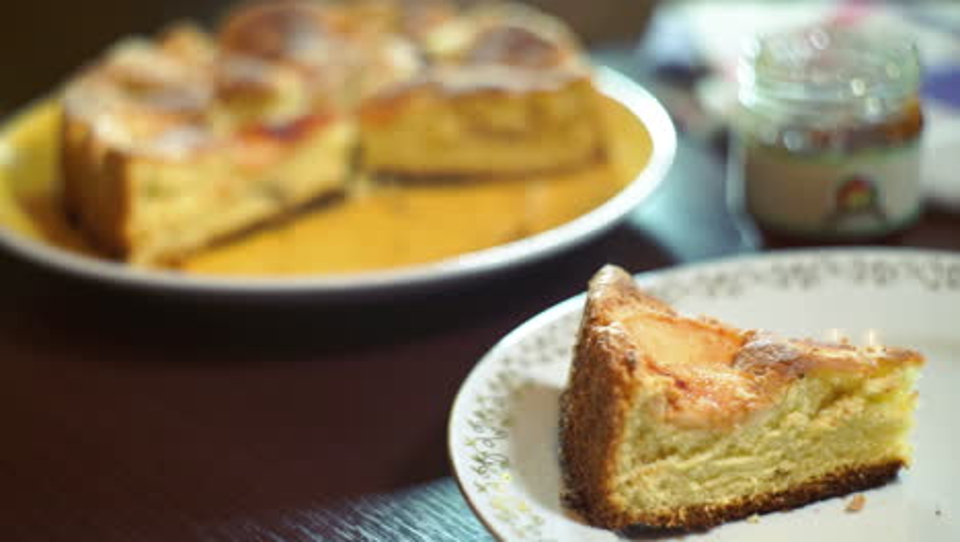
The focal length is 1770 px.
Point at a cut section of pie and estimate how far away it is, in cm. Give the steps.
Position in the image: (721, 415)
Edge pixels: (565, 407), (909, 423)
Size in the image = √((909 - 565)² + (423 - 407)²) = 344 px
True size ≈ 10.0 cm
Distance = focal length · true size / size in the image = 1770 · 10.0 / 344 = 51.5 cm
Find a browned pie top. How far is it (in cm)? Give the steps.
Position in the image: (716, 354)
Edge pixels: (593, 325), (922, 362)
Size in the image = √((922 - 593)² + (362 - 325)²) = 331 px
True size ≈ 9.6 cm
Distance = focal length · true size / size in the image = 1770 · 9.6 / 331 = 51.3 cm
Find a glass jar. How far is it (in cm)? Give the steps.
Position in the image: (829, 132)
Edge pixels: (821, 27), (837, 237)
Size in the image = √((837 - 821)² + (237 - 27)²) = 211 px
True size ≈ 7.8 cm
Distance = focal length · true size / size in the image = 1770 · 7.8 / 211 = 65.4 cm
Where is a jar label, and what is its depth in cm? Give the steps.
Position in the image: (831, 189)
Edge pixels: (745, 187), (917, 191)
Size in the image = √((917 - 745)² + (191 - 187)²) = 172 px
True size ≈ 6.4 cm
Distance = focal length · true size / size in the image = 1770 · 6.4 / 172 = 65.9 cm
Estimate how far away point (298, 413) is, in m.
0.589
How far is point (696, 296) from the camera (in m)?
0.586
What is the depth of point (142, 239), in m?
0.733
